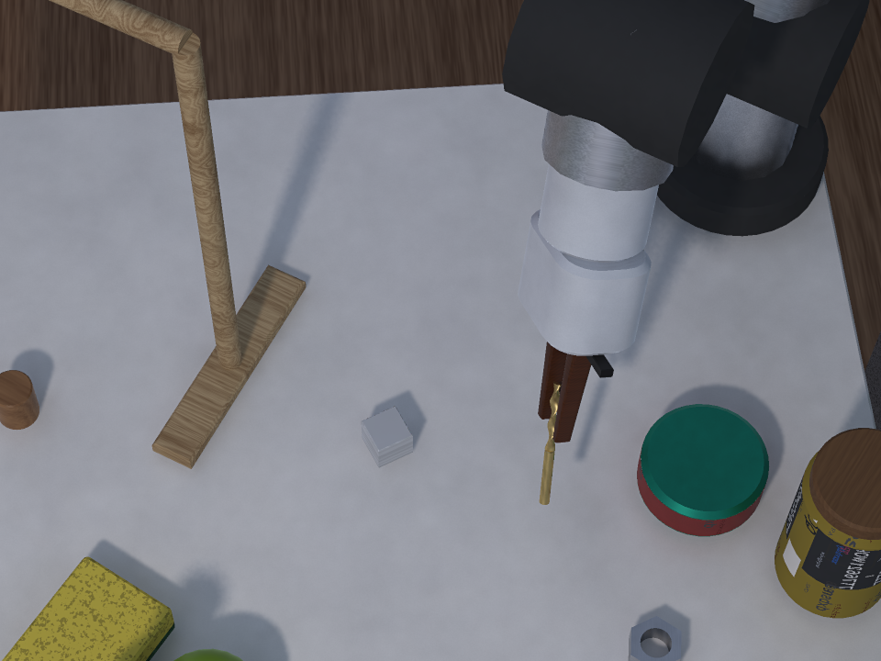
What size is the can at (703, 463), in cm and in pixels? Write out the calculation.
Actual size ≈ 8.8 cm
Endpoints: (681, 531), (722, 408)
Apparent size = √((722 − 681)² + (531 − 408)²) = 130 px
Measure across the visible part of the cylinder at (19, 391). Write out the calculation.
Actual size ≈ 4.1 cm
Endpoints: (19, 371), (19, 429)
Apparent size = 429 − 371 = 58 px
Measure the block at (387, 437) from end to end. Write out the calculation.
Actual size ≈ 3.3 cm
Endpoints: (376, 414), (398, 458)
Apparent size = √((398 − 376)² + (458 − 414)²) = 49 px
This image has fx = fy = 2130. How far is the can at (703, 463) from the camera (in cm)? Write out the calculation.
Distance from the camera = focal length × actual size ÷ apparent size = 2130 × 8.8 ÷ 130 = 144.2 cm
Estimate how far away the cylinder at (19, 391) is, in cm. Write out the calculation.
Distance from the camera = focal length × actual size ÷ apparent size = 2130 × 4.1 ÷ 58 = 150.6 cm
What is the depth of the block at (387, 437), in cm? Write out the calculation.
Distance from the camera = focal length × actual size ÷ apparent size = 2130 × 3.3 ÷ 49 = 143.4 cm
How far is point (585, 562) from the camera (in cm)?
140.5
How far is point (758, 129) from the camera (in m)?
1.46
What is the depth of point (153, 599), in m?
1.36
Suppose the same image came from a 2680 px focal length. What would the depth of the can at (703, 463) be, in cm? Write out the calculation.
Distance from the camera = focal length × actual size ÷ apparent size = 2680 × 8.8 ÷ 130 = 181.4 cm
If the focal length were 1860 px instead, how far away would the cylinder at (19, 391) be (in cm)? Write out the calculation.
Distance from the camera = focal length × actual size ÷ apparent size = 1860 × 4.1 ÷ 58 = 131.5 cm
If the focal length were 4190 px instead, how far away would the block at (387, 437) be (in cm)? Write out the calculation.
Distance from the camera = focal length × actual size ÷ apparent size = 4190 × 3.3 ÷ 49 = 282.2 cm
